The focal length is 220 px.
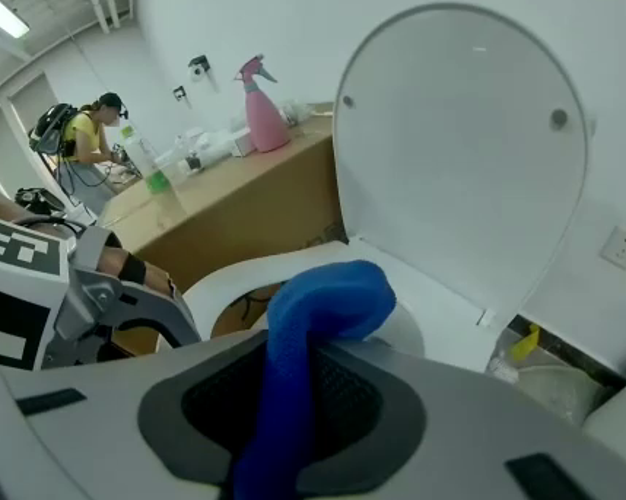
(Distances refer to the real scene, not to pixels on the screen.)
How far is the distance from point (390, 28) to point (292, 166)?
268 millimetres

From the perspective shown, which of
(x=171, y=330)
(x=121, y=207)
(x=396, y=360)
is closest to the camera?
(x=396, y=360)

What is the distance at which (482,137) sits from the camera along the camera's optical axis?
189mm

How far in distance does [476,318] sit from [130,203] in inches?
34.29

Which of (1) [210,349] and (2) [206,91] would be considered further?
(2) [206,91]

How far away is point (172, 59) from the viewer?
142.5cm

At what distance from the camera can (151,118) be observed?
2259 mm

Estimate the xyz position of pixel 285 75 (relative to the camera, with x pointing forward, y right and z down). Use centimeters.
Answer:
(68.7, -9.6, -66.8)

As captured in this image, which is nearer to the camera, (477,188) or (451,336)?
(477,188)

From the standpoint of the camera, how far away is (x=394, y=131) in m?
0.273

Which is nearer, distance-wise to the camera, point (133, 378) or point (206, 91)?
point (133, 378)

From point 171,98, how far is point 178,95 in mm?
775

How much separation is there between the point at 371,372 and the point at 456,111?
267mm

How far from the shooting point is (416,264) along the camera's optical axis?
385mm

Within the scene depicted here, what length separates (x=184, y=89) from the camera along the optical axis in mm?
1677

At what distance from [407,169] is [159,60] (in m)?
3.302

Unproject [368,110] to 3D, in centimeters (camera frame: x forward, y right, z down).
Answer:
(28.0, 8.4, -20.1)

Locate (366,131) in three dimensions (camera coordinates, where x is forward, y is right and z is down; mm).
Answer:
(307, 86, -179)

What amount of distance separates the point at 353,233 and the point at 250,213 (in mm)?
228

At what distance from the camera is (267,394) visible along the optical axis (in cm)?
9.1

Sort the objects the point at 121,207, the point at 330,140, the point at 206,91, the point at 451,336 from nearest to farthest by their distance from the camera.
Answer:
the point at 451,336
the point at 330,140
the point at 121,207
the point at 206,91

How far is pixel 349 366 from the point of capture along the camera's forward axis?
0.076m

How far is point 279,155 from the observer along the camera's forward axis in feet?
1.346
